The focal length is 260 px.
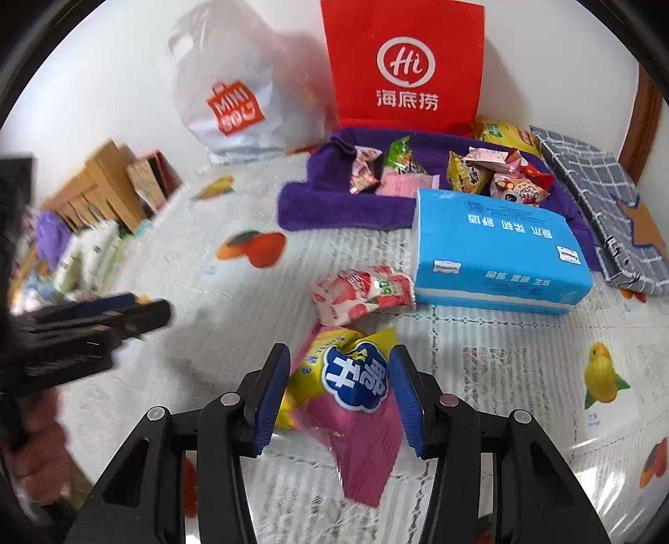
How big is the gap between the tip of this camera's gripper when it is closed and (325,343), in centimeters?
1.6

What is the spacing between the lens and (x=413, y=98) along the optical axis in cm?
30.5

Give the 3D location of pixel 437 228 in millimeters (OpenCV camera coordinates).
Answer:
(70, -40, 171)

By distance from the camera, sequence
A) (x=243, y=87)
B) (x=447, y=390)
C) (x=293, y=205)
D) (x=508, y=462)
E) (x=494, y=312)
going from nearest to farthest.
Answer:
(x=508, y=462) → (x=447, y=390) → (x=494, y=312) → (x=293, y=205) → (x=243, y=87)

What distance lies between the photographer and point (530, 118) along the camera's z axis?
32.9 cm

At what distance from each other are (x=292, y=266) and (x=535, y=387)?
9.40 inches

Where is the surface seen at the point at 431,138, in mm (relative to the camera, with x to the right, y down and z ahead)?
(144, -229, 338)

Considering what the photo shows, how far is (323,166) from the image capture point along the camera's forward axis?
0.932ft

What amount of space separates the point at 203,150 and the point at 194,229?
1.380 ft

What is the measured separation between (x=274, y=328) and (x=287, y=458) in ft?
0.338

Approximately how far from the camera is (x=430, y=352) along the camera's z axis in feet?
0.582

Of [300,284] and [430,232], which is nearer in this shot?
[430,232]

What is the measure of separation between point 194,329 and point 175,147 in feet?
2.131

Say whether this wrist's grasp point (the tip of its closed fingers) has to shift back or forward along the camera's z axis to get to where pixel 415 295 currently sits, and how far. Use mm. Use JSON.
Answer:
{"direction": "forward", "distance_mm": 63}

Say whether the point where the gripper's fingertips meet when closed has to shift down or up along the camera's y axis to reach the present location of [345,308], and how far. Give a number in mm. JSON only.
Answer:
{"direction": "up", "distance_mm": 21}

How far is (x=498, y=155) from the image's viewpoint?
0.225 meters

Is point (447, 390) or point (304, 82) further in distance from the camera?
point (304, 82)

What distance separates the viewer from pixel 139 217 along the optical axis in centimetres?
67.2

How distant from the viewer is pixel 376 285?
0.585ft

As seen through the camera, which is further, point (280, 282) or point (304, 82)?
point (304, 82)

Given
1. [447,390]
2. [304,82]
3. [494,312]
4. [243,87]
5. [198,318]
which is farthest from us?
[304,82]

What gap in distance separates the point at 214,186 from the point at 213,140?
10.1cm

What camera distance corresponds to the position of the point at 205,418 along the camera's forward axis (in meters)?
0.062

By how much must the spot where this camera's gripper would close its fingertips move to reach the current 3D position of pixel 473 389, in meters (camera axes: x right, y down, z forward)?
(0.093, 0.038, 0.025)

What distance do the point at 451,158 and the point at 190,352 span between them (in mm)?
324

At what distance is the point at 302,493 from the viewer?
0.406 feet

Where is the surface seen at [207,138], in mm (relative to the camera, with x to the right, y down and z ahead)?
(-243, -267, 371)
